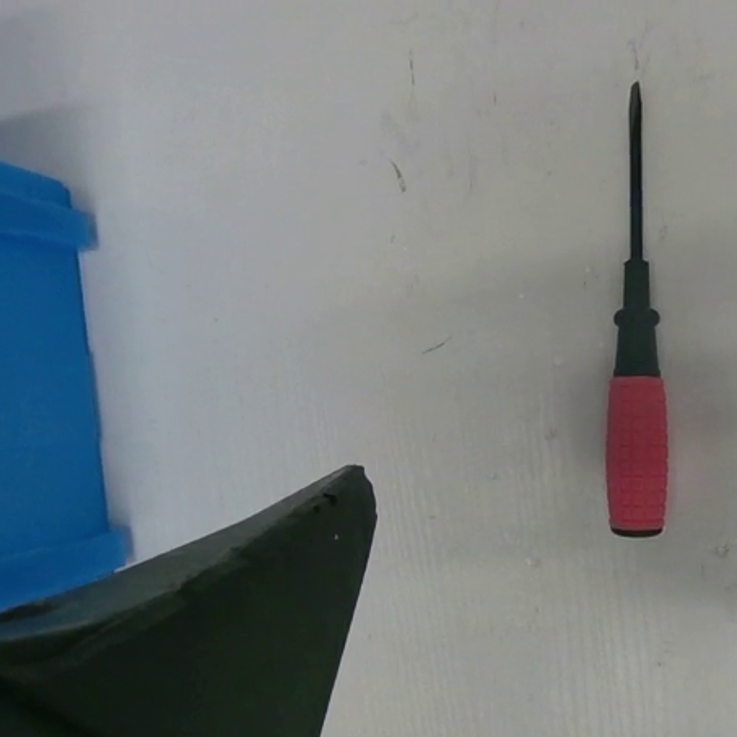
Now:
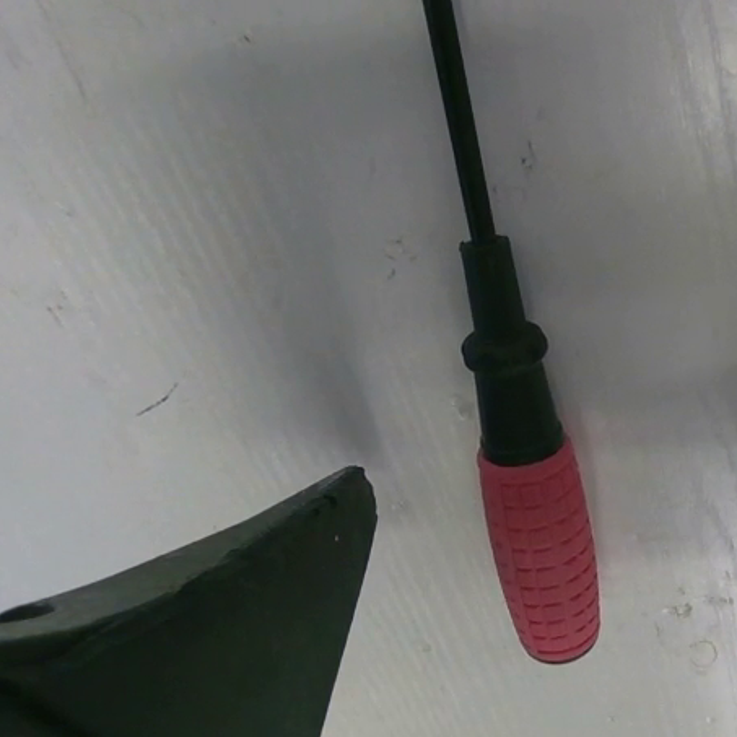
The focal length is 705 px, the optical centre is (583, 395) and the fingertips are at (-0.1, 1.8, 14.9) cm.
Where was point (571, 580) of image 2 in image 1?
[651, 462]
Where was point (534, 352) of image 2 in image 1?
[652, 320]
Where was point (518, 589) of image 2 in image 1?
[616, 462]
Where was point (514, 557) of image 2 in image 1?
[618, 435]
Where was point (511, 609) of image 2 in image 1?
[608, 479]
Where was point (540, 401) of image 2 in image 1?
[651, 346]
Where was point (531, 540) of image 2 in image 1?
[630, 425]
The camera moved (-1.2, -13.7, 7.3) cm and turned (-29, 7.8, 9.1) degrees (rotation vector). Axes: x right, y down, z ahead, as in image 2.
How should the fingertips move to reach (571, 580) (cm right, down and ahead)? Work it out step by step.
Match in image 1: (651, 462)
Lens distortion: small
With the camera's turn undone = (651, 462) rotated by (29, -7.8, -9.1) degrees = (535, 84)
Parallax in y = 84 - 580 = -496 px
Pixels from centre = 84 - 395 = -311 px
Depth = (focal length * move down - pixels from centre * move ahead) / parallax = (705 * (-13.7) - (-311) * 7.3) / (-496) = (-9658.5 - (-2270.3)) / (-496) = -7388.2 / (-496) = 14.9 cm
Right of the camera = (x - centre x) * depth / focal length = (571 - 583) * 14.9 / 705 = -0.3 cm
Down from the camera = (y - centre y) * depth / focal length = (580 - 395) * 14.9 / 705 = 3.9 cm
Offset = (right, down, depth) - fingertips = (-0.3, 3.9, 14.9) - (-0.1, 1.8, 14.9) = (-0.2, 2.1, 0.0) cm
Between the fingers? maybe
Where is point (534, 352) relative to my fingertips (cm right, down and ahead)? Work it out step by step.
Match in image 1: (652, 320)
Lens distortion: small
With the camera's turn undone = (652, 320) rotated by (29, -7.8, -9.1) degrees = (510, -103)
Parallax in y = -103 - 352 = -455 px
Pixels from centre = -103 - 395 = -498 px
Depth = (focal length * move down - pixels from centre * move ahead) / parallax = (705 * (-13.7) - (-498) * 7.3) / (-455) = (-9658.5 - (-3635.4)) / (-455) = -6023.1 / (-455) = 13.2 cm
Right of the camera = (x - centre x) * depth / focal length = (534 - 583) * 13.2 / 705 = -0.9 cm
Down from the camera = (y - centre y) * depth / focal length = (352 - 395) * 13.2 / 705 = -0.8 cm
Offset = (right, down, depth) - fingertips = (-0.9, -0.8, 13.2) - (-0.1, 1.8, 14.9) = (-0.8, -2.6, -1.7) cm
Between the fingers? no
